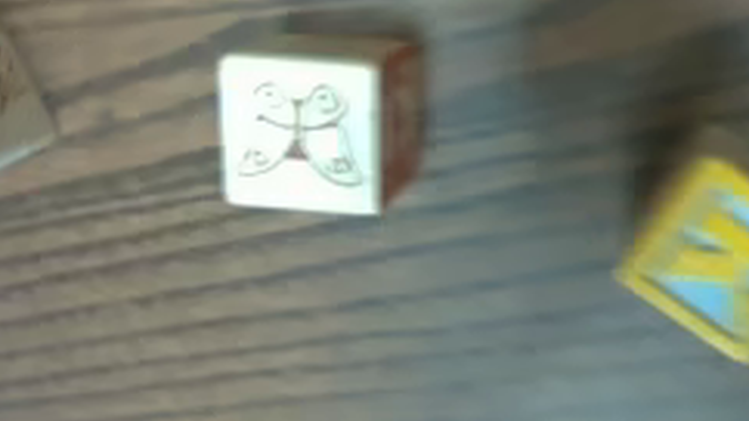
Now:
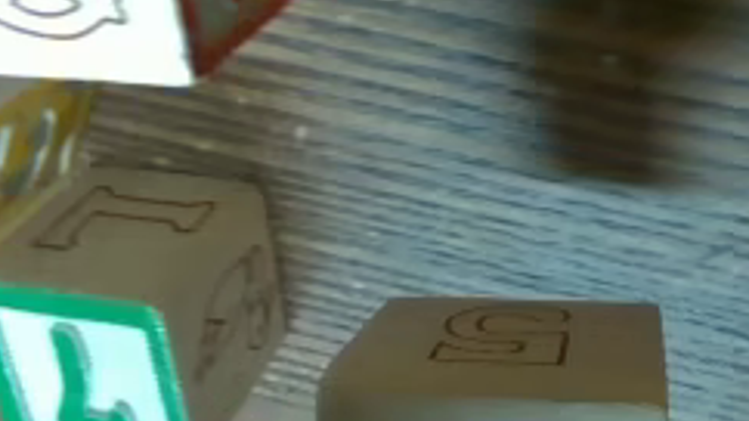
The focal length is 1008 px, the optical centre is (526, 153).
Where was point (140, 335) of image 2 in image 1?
out of view
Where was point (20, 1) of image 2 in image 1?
out of view
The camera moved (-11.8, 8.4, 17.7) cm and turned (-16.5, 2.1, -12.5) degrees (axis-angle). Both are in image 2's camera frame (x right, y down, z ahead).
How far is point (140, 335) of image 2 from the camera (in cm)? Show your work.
Match in image 1: out of view, so can't triangulate
Depth ≈ 12.5 cm
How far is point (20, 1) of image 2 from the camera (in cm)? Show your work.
Match in image 1: out of view, so can't triangulate
Depth ≈ 10.4 cm
